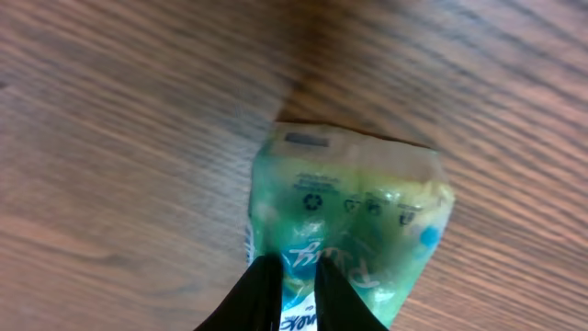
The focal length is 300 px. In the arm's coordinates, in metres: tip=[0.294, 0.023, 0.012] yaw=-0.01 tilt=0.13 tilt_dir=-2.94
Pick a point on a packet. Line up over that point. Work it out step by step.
Packet: at (354, 216)
Spot straight below the gripper: (291, 271)
Offset right in the picture ≈ 0.018 m
Offset up in the picture ≈ 0.020 m
Picture right, in the arm's axes = (cos(yaw), sin(yaw)) = (cos(-0.01), sin(-0.01)) = (1.000, -0.010)
Picture up, in the arm's axes = (-sin(yaw), cos(yaw)) = (0.010, 1.000)
Move = offset right × picture right + offset up × picture up = 0.018 × (1.000, -0.010) + 0.020 × (0.010, 1.000) = (0.018, 0.020) m
Goal = tip + move = (0.294, 0.023) + (0.018, 0.020) = (0.312, 0.043) m
Length of the move = √(0.018² + 0.020²) = 0.027 m
Lined up already (within 0.02 m)? 0.027 ≥ 0.02, so no
